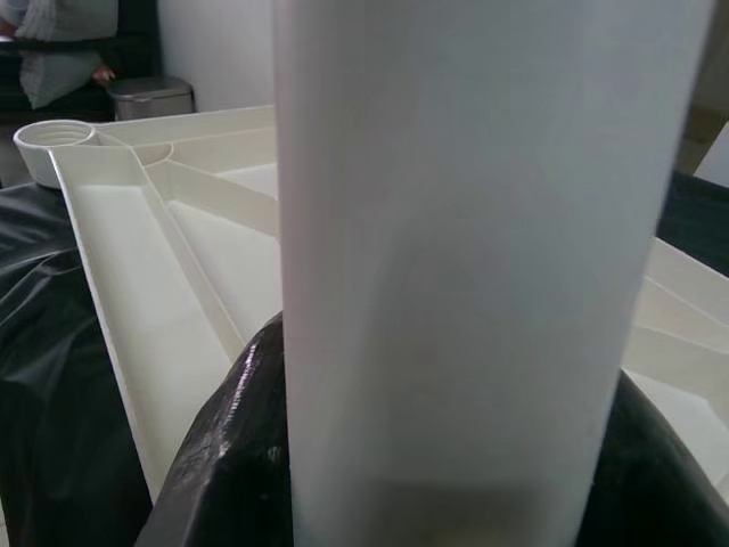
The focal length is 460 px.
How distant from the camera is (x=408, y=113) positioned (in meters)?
0.053

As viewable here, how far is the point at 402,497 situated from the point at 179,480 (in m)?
0.028

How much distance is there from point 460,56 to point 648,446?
55mm

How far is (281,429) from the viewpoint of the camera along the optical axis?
6.0cm

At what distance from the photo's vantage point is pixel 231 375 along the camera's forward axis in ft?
0.224

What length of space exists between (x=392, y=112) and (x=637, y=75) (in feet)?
0.093

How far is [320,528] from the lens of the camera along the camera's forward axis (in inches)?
2.29

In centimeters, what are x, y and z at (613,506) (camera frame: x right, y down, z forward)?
(3.4, 3.2, 6.0)

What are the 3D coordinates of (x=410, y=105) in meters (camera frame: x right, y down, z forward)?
(0.006, -0.019, 0.053)

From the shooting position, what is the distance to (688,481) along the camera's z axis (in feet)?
0.184

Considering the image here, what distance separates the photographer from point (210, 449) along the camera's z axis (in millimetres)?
57

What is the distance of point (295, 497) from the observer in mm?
60

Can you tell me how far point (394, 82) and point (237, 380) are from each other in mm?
46

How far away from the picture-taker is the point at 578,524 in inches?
2.39
